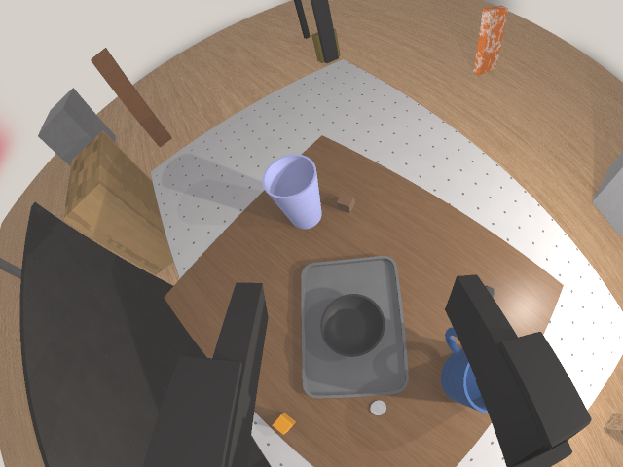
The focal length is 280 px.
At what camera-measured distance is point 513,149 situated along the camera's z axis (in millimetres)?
1419

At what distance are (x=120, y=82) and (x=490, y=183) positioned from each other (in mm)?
2294

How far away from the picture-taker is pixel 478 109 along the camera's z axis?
1.62 m

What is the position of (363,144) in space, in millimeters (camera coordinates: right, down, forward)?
(101, -173, 516)

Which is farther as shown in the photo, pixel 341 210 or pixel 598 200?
pixel 598 200

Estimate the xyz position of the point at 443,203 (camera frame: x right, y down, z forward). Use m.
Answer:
(0.219, -0.049, 0.426)

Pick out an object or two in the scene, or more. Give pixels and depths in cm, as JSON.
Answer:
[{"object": "cube", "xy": [283, 423], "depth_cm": 30.8}, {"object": "coin", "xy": [378, 408], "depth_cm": 31.2}, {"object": "bowl", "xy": [352, 325], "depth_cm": 36.6}, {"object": "cup", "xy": [291, 182], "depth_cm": 43.3}, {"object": "tray", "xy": [371, 367], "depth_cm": 33.8}, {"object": "block", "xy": [346, 202], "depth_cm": 43.8}]

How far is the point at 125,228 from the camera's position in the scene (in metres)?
1.16

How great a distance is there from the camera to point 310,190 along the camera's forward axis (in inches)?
14.29

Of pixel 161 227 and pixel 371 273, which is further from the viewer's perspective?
pixel 161 227

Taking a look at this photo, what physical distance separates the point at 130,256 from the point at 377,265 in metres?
1.42

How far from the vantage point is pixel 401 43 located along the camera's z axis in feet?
7.16

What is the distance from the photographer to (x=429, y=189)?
0.44 m

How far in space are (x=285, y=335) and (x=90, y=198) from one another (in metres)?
1.11

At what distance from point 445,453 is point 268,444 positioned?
247 millimetres

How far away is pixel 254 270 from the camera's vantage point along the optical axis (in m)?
0.44

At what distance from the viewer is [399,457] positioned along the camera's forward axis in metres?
0.27

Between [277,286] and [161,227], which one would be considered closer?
[277,286]
